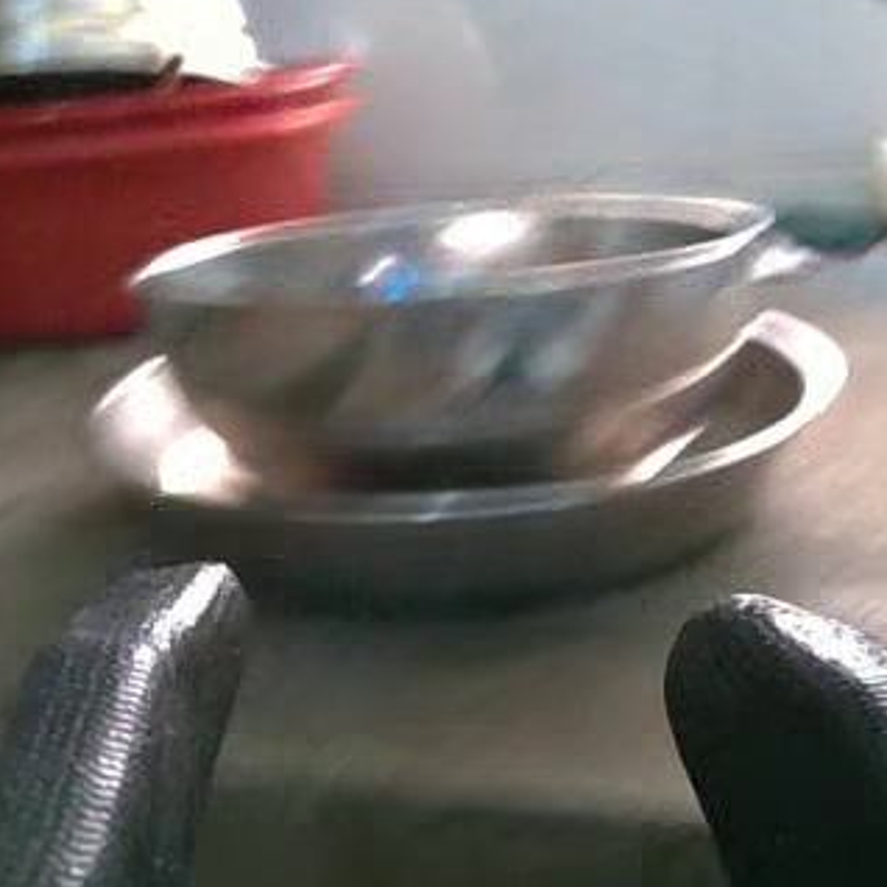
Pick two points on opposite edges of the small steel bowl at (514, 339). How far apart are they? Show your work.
Actual span ≈ 12.8 cm
Edge pixels: (176, 371), (745, 318)
Apparent span = sqrt((745 - 176)^2 + (371 - 318)^2) = 571 px
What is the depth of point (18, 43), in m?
0.492
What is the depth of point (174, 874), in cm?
7.6
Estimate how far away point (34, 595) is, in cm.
26.8
